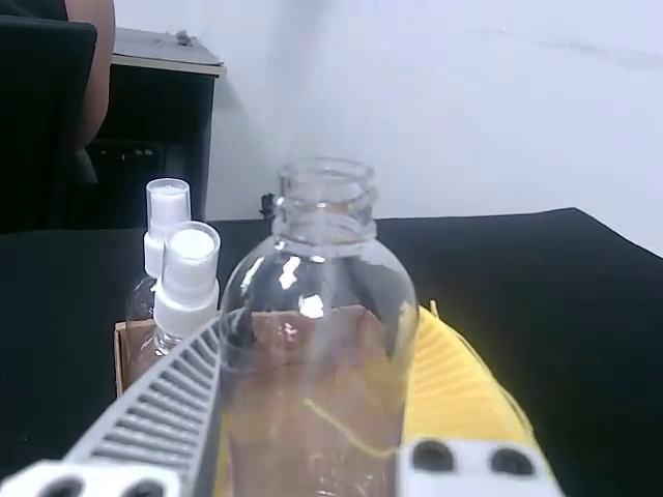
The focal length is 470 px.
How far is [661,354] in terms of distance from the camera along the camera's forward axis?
0.447 metres

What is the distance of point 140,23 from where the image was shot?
1563mm

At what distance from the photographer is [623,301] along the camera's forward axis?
53.4 centimetres

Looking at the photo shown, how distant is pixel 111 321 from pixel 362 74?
0.973m

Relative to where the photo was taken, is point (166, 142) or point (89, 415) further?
point (166, 142)

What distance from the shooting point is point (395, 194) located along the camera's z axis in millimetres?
1111

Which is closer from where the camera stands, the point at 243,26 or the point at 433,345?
the point at 433,345

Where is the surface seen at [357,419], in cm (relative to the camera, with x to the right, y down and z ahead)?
(0.8, 3.6, 9.7)

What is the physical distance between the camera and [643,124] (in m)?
0.671

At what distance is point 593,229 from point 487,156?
0.236 m

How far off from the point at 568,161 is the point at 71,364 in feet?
2.479

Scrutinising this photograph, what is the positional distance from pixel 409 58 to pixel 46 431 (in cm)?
98.5

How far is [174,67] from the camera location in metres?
1.317

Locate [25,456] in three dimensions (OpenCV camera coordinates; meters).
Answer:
(-0.160, 0.116, 0.255)

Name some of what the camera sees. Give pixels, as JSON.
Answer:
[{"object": "cardboard box", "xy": [124, 351]}, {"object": "open bottle", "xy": [319, 260]}]

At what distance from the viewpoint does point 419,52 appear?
1.010 m

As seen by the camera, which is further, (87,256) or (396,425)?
(87,256)

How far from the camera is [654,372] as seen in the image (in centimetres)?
42.0
